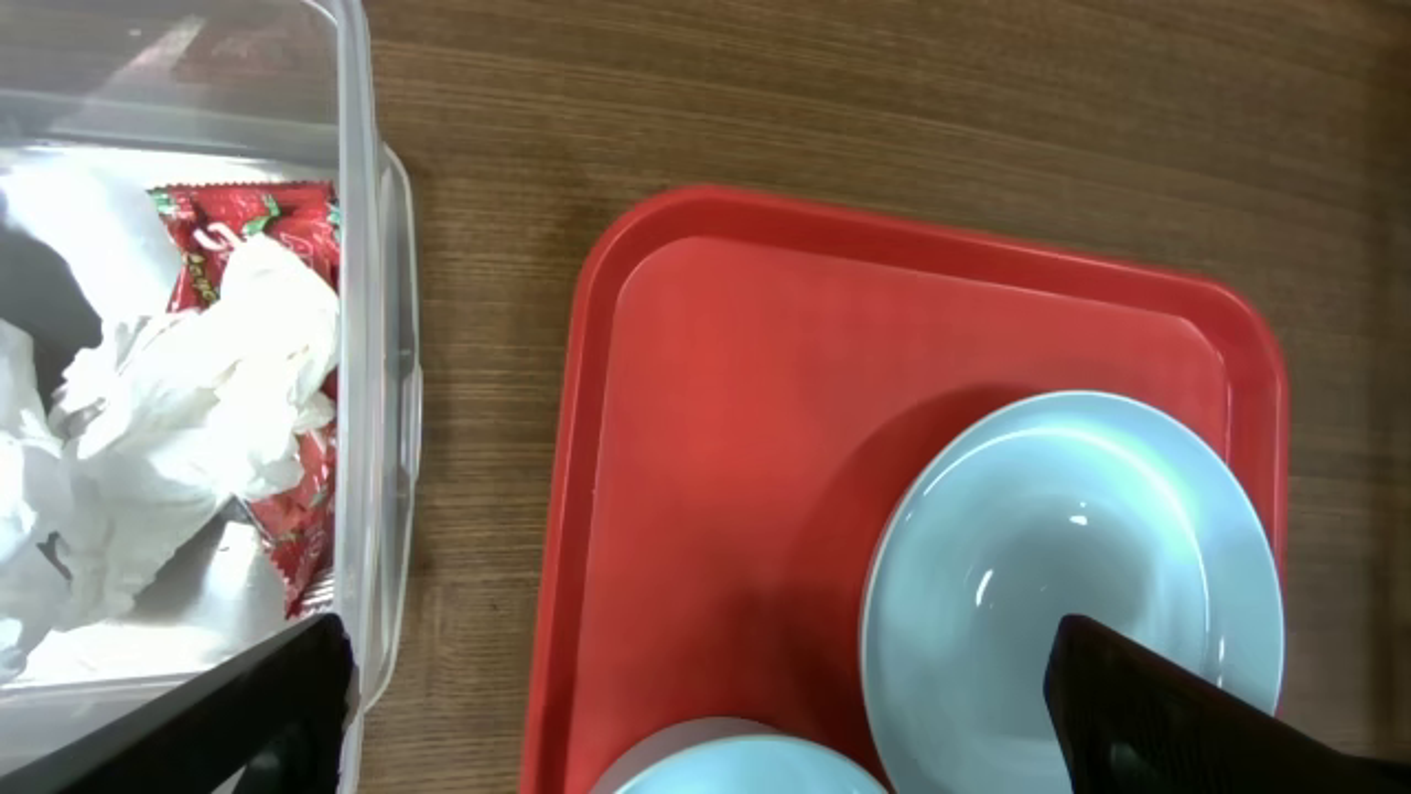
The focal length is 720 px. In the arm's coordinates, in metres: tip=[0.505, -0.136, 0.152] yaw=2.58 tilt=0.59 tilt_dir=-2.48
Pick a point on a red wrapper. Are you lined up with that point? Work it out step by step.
Red wrapper: at (208, 212)
Where the gripper would land: (602, 538)
Gap right in the picture ≈ -0.121 m
Gap up in the picture ≈ 0.098 m
Picture right, in the arm's axes = (cos(yaw), sin(yaw)) = (cos(2.58), sin(2.58)) = (-0.846, 0.533)
Picture up, in the arm's axes = (-sin(yaw), cos(yaw)) = (-0.533, -0.846)
Move = gap right × picture right + gap up × picture up = -0.121 × (-0.846, 0.533) + 0.098 × (-0.533, -0.846) = (0.050, -0.147) m
Target = tip + move = (0.505, -0.136) + (0.050, -0.147) = (0.555, -0.283) m
Distance to move = √(0.050² + (-0.147)²) = 0.155 m
Lined up (within 0.02 m)? 0.155 ≥ 0.02, so no
